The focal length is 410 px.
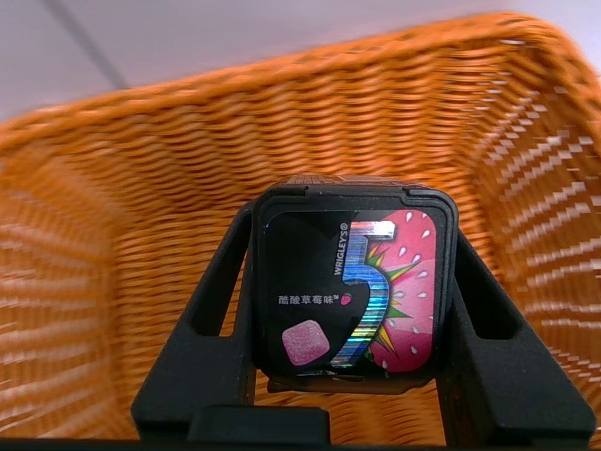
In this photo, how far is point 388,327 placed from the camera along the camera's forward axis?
99 mm

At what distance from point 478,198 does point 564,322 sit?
0.279 ft

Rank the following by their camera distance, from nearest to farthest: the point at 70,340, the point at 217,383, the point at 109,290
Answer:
the point at 217,383 < the point at 70,340 < the point at 109,290

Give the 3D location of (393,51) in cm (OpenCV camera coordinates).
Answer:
(4.2, -8.0, 18.7)

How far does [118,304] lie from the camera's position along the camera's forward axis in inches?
9.79

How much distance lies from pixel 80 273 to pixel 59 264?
0.01 meters

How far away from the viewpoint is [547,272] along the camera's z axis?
20.2 centimetres

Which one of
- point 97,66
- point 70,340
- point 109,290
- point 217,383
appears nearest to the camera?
point 217,383

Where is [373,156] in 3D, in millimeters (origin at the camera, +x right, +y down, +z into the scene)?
(44, -41, 247)

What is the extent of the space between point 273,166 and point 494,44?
0.424ft

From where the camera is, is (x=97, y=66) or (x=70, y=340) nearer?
(x=97, y=66)

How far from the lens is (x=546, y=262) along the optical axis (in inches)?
7.97

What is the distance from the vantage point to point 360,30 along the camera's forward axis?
193mm

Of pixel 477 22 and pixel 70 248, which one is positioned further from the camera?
pixel 70 248

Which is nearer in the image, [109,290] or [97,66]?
[97,66]

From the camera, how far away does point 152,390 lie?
3.17 inches

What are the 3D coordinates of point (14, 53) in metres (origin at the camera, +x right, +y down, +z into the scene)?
(-0.121, -0.072, 0.172)

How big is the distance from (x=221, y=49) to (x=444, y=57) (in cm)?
10.5

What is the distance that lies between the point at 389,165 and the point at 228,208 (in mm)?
107

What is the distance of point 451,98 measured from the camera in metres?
0.21

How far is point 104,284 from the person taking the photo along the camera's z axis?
24.7 centimetres

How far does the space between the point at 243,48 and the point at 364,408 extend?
7.19 inches

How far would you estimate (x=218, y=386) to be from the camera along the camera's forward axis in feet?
0.27
